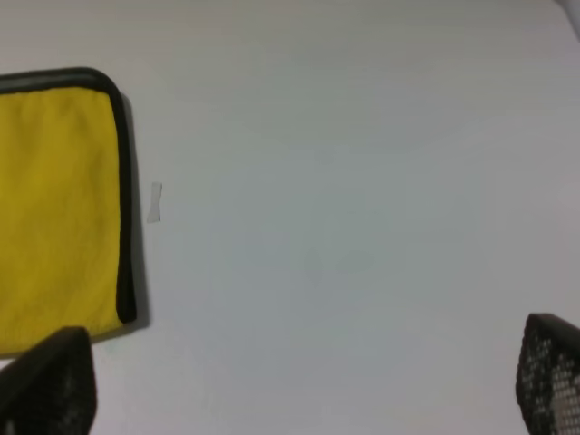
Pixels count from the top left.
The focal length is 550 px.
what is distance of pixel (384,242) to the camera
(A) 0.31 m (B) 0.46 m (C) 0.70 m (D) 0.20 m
(B) 0.46 m
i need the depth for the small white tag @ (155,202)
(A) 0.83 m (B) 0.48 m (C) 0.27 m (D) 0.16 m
(B) 0.48 m
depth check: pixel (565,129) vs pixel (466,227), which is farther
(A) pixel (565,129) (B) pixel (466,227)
(A) pixel (565,129)
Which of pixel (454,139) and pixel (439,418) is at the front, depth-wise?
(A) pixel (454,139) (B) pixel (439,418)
(B) pixel (439,418)
